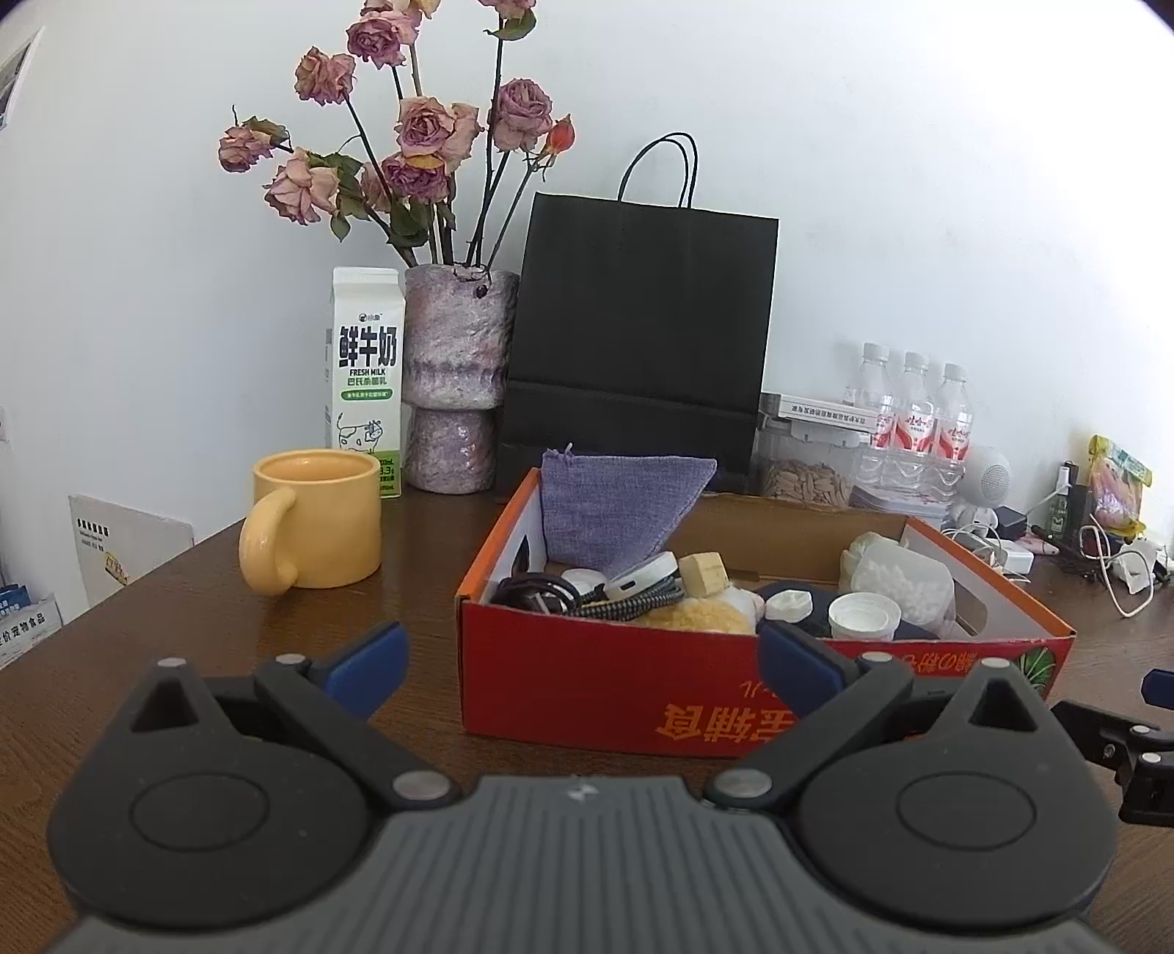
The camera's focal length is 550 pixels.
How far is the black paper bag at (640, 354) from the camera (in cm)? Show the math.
Physical size ~ 24.8 cm
Endpoints: (514, 339), (761, 370)
Size in the image = sqrt((761 - 514)**2 + (370 - 339)**2) = 249 px
Distance from the camera = focal length * physical size / size in the image = 550 * 24.8 / 249 = 54.8 cm
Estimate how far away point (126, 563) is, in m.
0.78
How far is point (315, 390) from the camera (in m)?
0.67
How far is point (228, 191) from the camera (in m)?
0.61
